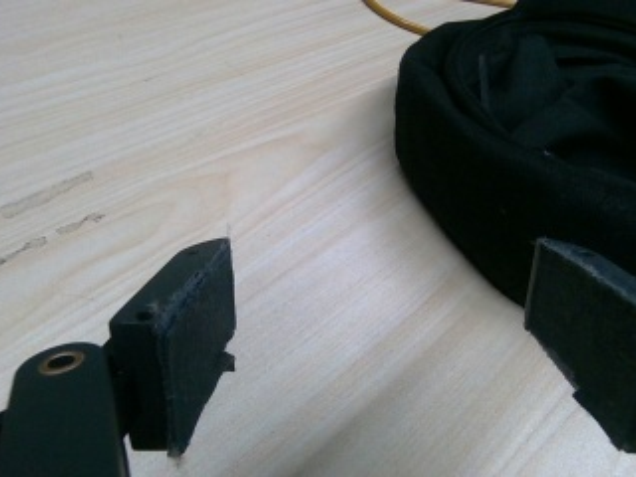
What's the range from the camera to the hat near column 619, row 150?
19.4 centimeters
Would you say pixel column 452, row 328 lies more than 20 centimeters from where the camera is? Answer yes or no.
no
